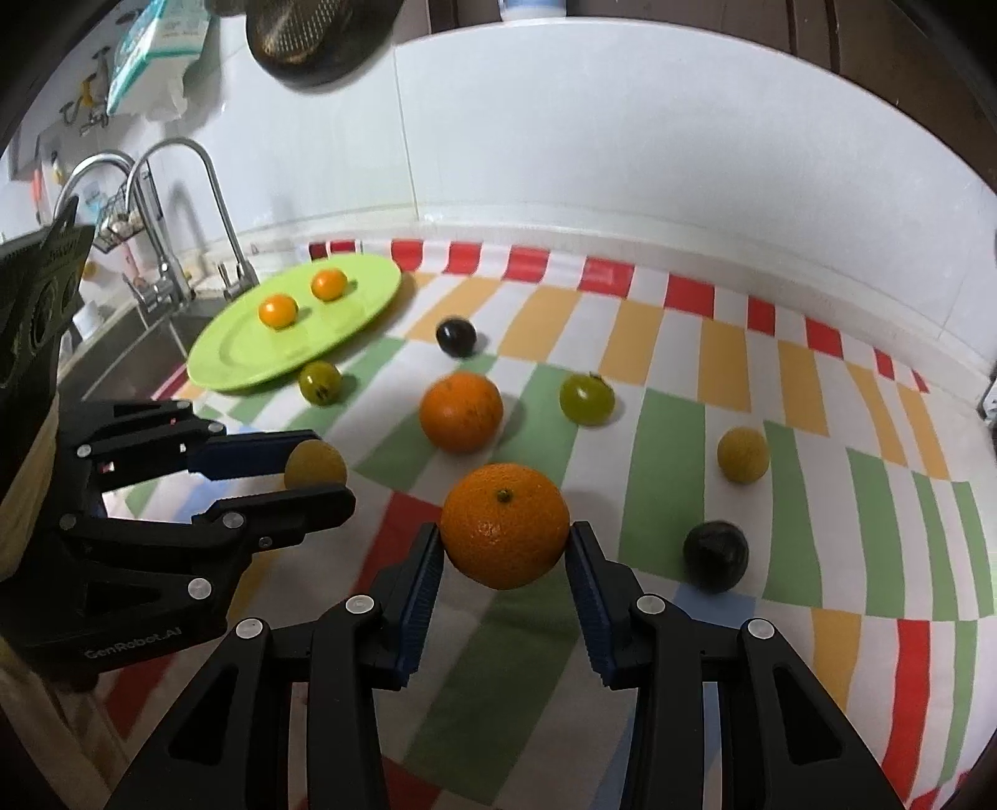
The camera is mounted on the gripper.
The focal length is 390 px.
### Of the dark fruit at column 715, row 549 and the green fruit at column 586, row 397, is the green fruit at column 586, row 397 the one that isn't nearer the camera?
Yes.

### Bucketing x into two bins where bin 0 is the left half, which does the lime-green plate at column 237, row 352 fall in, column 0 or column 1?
Column 0.

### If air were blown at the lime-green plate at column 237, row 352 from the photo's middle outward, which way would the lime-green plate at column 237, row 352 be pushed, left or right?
Left.

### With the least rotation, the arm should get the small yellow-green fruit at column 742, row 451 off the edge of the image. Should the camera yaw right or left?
Left.

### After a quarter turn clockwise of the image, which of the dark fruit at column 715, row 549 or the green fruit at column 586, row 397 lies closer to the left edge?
The dark fruit.

